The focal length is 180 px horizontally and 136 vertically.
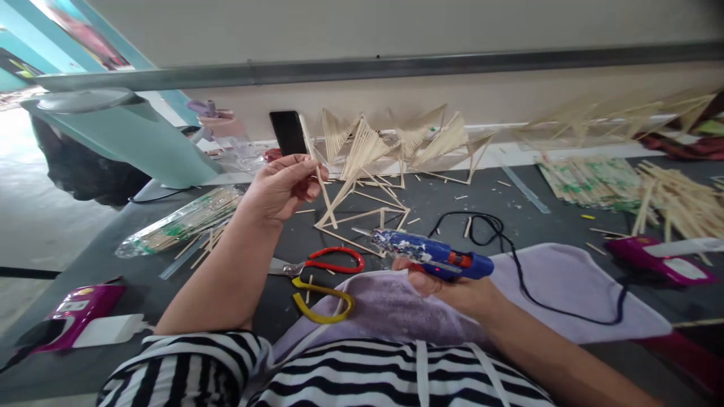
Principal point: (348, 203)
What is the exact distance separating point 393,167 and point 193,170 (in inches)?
21.36

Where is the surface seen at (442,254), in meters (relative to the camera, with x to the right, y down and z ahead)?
(0.081, 0.058, 0.154)

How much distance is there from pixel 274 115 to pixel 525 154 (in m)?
0.758

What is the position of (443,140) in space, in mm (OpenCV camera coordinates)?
(243, -211, 451)

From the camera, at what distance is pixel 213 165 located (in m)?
0.508

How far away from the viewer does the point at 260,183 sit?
0.198m

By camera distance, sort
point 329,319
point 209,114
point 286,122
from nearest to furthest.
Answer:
point 329,319
point 209,114
point 286,122

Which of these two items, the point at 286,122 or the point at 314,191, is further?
the point at 286,122

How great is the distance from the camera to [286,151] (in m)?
0.532

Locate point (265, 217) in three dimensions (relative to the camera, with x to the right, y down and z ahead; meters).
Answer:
(-0.096, 0.022, 0.209)

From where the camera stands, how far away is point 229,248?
20.7 cm

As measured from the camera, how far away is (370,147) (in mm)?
448

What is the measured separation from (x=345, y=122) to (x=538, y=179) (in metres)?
0.578

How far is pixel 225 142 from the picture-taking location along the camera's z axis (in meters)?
0.439

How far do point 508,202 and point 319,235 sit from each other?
0.457 m

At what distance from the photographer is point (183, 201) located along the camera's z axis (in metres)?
0.460

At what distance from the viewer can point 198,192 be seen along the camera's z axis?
479mm

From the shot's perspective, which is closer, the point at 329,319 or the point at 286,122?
the point at 329,319

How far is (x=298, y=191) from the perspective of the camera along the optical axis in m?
0.233

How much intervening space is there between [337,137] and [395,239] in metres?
0.450

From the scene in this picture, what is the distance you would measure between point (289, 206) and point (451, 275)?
20.4cm

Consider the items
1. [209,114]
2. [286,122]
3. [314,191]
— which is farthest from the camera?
[286,122]
